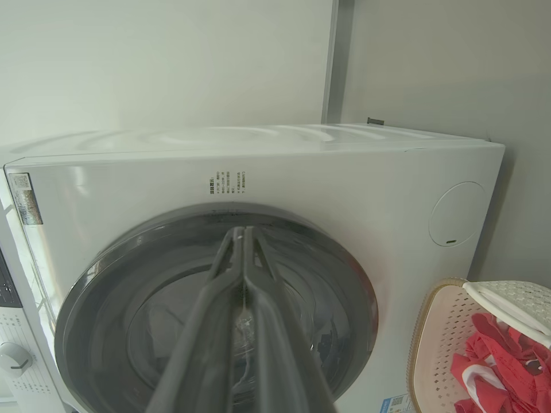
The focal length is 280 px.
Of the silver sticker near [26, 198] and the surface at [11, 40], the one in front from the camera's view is the silver sticker near [26, 198].
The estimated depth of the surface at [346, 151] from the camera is 405 mm.
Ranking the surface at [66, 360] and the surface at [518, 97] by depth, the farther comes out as the surface at [518, 97].
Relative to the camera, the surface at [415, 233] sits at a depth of 470 mm.
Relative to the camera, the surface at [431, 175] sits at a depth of 446 mm.
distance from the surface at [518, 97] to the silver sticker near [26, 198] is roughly 736 mm
